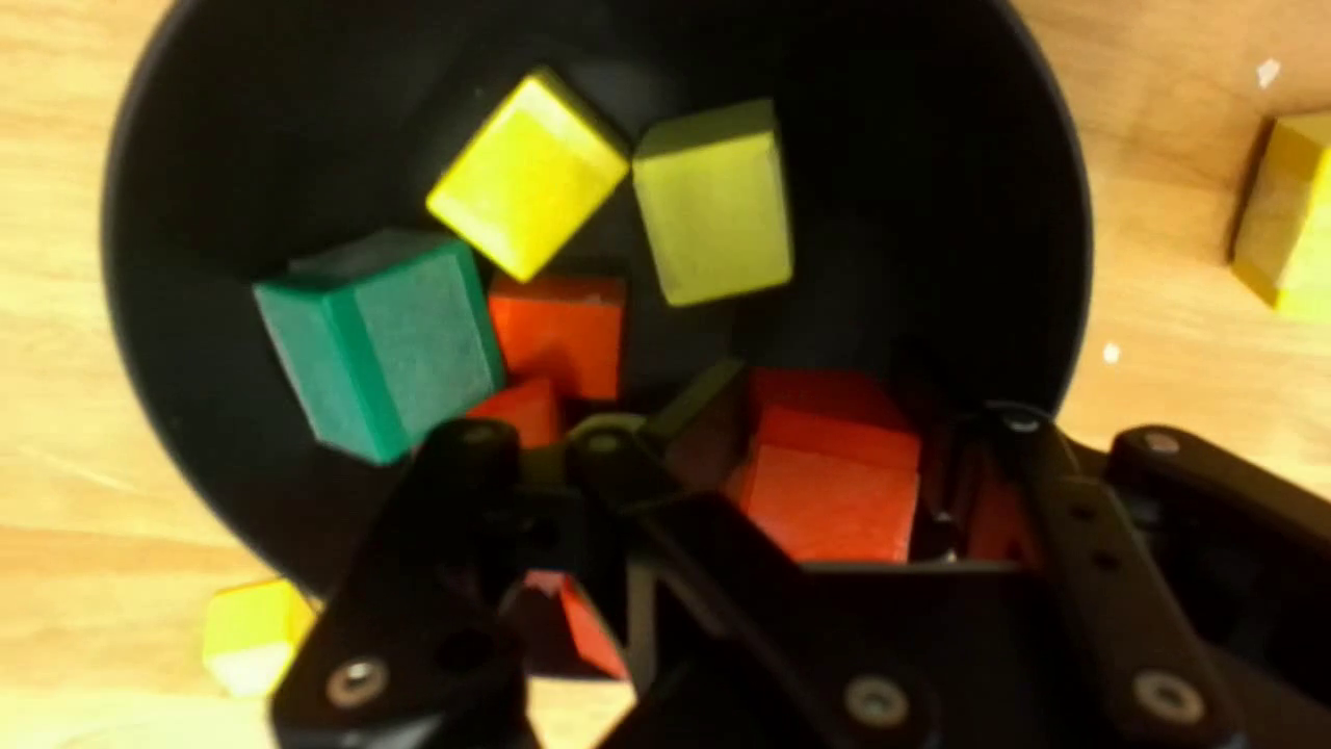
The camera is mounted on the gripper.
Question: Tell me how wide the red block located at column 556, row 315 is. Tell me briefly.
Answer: 2.9 cm, roughly.

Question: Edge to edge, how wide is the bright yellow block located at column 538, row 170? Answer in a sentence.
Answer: I'd put it at 3.8 cm.

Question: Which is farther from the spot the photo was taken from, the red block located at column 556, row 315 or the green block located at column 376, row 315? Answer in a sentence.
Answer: The red block, it's more distant.

